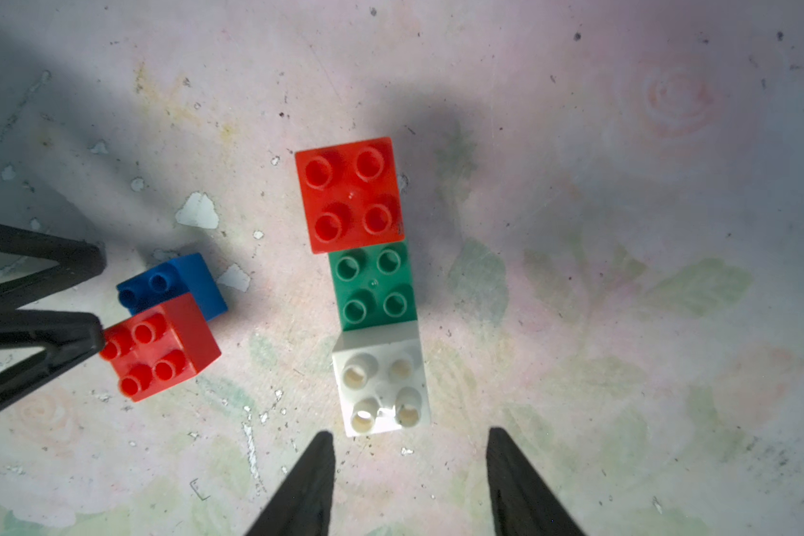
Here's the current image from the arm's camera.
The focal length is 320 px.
**Between the red square studded plastic brick seen at (348, 182) and the green brick seen at (371, 272), how far is it?
A. 0.036 m
B. 0.062 m
C. 0.107 m
D. 0.021 m**
A

**Does the red square studded plastic brick seen at (348, 182) fit in 0.01 m of space side to side?
A. No
B. Yes**
A

**Pick the nearer of the green brick seen at (371, 272) and the red square studded plastic brick seen at (348, 182).
A. the green brick
B. the red square studded plastic brick**
B

